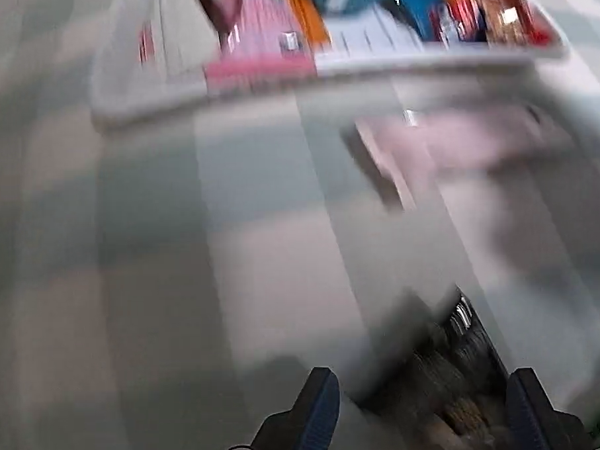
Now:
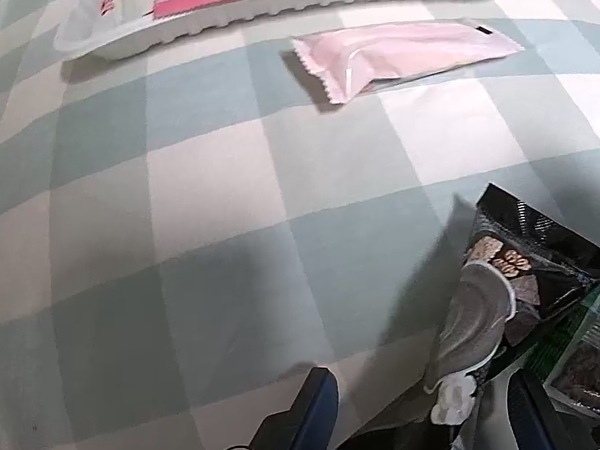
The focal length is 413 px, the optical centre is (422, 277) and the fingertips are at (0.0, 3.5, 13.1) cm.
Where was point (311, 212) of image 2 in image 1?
[381, 318]
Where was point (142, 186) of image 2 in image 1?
[206, 276]
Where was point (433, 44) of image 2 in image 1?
[493, 138]
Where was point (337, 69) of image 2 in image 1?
[404, 163]
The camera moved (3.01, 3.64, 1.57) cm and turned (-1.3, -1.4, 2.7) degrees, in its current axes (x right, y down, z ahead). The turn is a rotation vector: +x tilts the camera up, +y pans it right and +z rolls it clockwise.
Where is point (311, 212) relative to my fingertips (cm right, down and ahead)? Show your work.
Match in image 1: (381, 318)
Lens distortion: small
With the camera's turn undone = (381, 318) rotated by (1.3, 1.4, -2.7) degrees = (393, 310)
Parallax in y = 310 - 212 = 98 px
Pixels from centre = 310 - 277 = 33 px
Depth = (focal length * move down - pixels from centre * move ahead) / parallax = (413 * 3.64 - 33 * 1.57) / 98 = (1503.32 - 51.81) / 98 = 1451.51 / 98 = 14.8 cm
Right of the camera = (x - centre x) * depth / focal length = (311 - 422) * 14.8 / 413 = -4.0 cm
Down from the camera = (y - centre y) * depth / focal length = (212 - 277) * 14.8 / 413 = -2.3 cm
Offset = (right, down, depth) - fingertips = (-4.0, -2.3, 14.8) - (0.0, 3.5, 13.1) = (-4.0, -5.8, 1.7) cm
Is that point where the fingertips would close? no
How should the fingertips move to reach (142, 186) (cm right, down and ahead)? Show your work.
Match in image 1: (206, 276)
Lens distortion: too large to triangulate
Depth by eye ≈ 13.5 cm
Right of the camera ≈ -11.2 cm
Down from the camera ≈ -3.6 cm
Offset = (right, down, depth) - fingertips = (-11.2, -3.6, 13.5) - (0.0, 3.5, 13.1) = (-11.2, -7.1, 0.4) cm
Is that point where the fingertips would close? no
